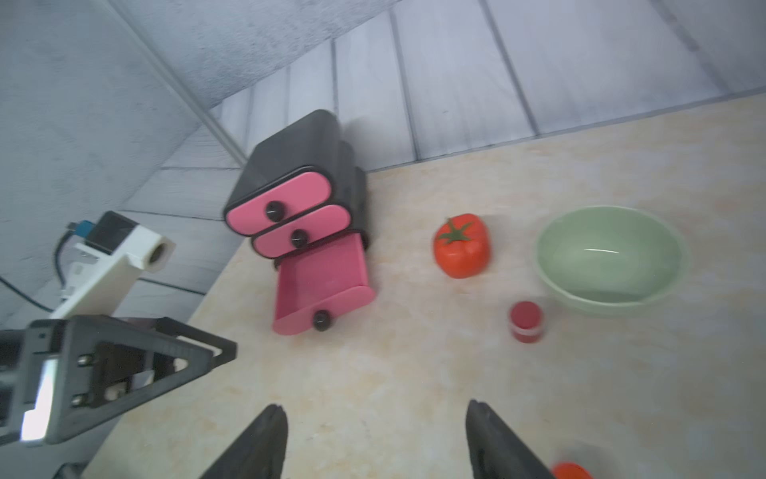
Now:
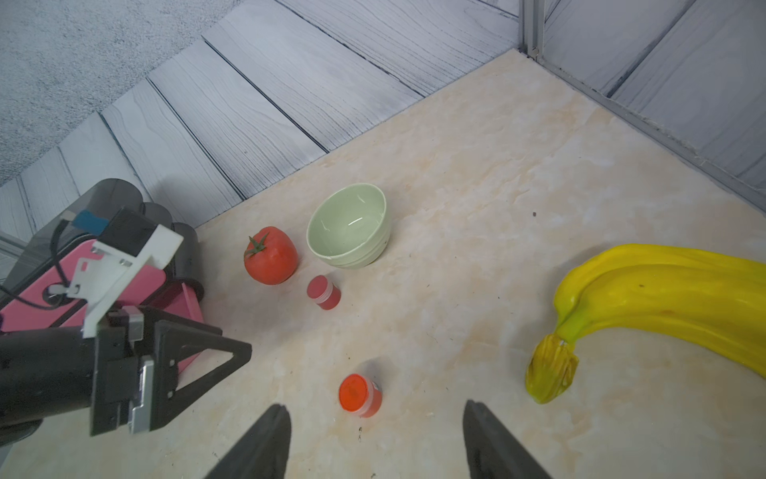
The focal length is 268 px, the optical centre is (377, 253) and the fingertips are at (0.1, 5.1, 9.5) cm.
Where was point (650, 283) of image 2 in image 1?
out of view
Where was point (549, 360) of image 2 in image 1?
out of view
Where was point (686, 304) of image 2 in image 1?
out of view
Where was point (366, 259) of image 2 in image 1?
[607, 314]
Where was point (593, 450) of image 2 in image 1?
out of view
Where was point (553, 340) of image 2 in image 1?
out of view
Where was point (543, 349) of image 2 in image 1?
out of view
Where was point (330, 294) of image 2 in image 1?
[540, 330]
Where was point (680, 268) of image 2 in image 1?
out of view
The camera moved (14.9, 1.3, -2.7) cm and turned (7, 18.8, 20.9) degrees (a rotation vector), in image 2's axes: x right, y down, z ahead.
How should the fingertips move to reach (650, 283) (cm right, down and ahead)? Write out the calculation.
Same point in image 1: out of view, so can't triangulate
Depth ≈ 18.2 cm
Right of the camera ≈ 18.6 cm
Down from the camera ≈ 1.9 cm
From the fingertips = (right, down, depth) − fingertips = (18.6, 1.9, 18.2) − (0.1, 5.1, 9.5) = (18.5, -3.2, 8.7) cm
Between the fingers? no
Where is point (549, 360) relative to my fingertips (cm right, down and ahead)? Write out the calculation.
Same point in image 1: out of view, so can't triangulate
Depth ≈ 19.0 cm
Right of the camera ≈ 12.2 cm
Down from the camera ≈ 7.0 cm
From the fingertips = (right, down, depth) − fingertips = (12.2, 7.0, 19.0) − (0.1, 5.1, 9.5) = (12.1, 1.9, 9.5) cm
Between the fingers? no
